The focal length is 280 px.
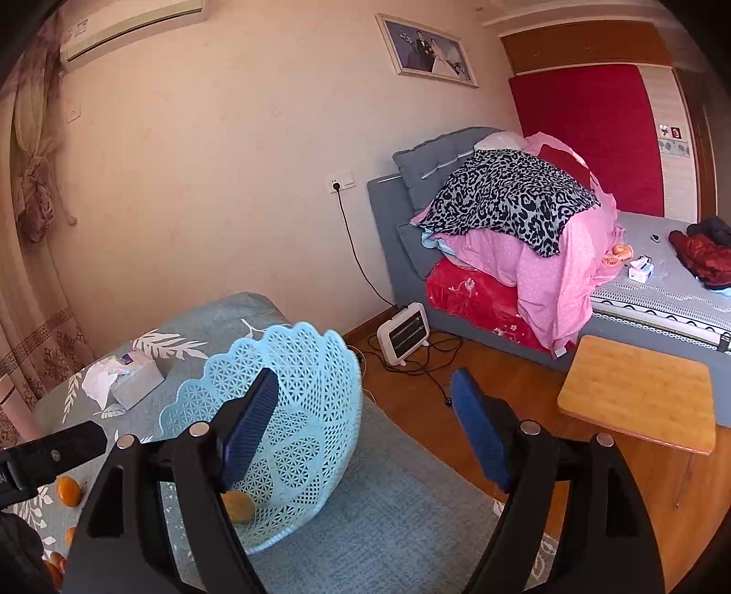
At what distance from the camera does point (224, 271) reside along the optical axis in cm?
120.5

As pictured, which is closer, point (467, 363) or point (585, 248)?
point (585, 248)

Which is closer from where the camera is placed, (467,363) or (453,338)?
(467,363)

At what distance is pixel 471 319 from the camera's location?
1299 millimetres

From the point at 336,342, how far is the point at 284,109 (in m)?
1.448

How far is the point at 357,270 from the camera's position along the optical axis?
5.317ft

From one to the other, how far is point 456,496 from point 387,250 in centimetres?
156.2

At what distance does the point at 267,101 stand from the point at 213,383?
4.691 feet

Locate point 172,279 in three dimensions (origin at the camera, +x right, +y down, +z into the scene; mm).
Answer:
(-859, -89, 1064)

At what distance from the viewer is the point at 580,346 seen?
0.713 meters

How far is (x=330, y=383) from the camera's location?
226 millimetres

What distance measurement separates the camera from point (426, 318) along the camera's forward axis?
1485 mm

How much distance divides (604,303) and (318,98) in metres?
1.679

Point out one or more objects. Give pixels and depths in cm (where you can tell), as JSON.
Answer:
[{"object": "basket", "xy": [310, 374], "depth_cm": 24.8}, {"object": "small white heater", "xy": [404, 333], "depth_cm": 138.1}, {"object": "low wooden stool", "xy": [639, 392]}]

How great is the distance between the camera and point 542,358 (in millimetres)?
1035

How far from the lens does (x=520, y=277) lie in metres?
0.974

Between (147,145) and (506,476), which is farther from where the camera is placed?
(147,145)

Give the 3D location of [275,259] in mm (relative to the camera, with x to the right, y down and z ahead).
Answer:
(-430, -199, 1339)
